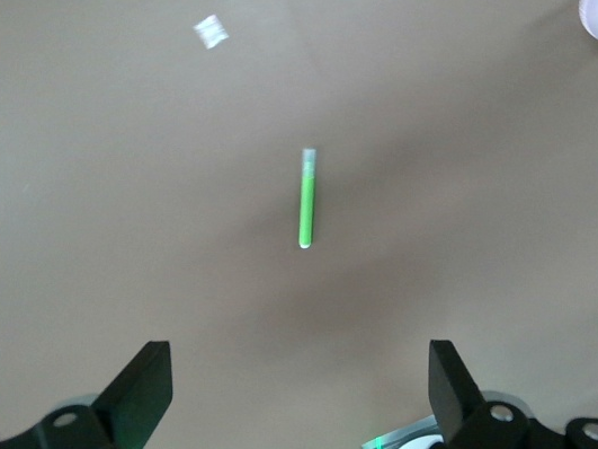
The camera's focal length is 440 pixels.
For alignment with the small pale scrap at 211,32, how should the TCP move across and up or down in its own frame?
Move 0.125 m left and 0.206 m up.

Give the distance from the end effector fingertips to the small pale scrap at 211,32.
0.428 m from the fingertips.

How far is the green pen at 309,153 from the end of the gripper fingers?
Roughly 0.393 m.

